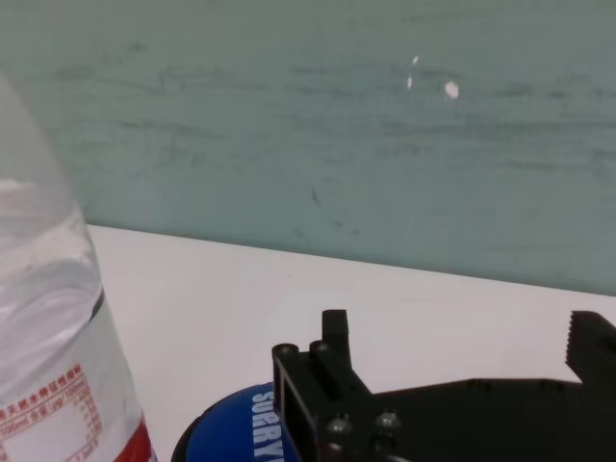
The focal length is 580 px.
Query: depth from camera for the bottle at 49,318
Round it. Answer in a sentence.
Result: The distance from the camera to the bottle at 49,318 is 13 cm.
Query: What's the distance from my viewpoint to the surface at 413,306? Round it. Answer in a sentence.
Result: The z-distance from the camera to the surface at 413,306 is 37 cm.
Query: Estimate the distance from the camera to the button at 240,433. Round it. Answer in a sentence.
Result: In this image, the depth of the button at 240,433 is roughly 22 cm.
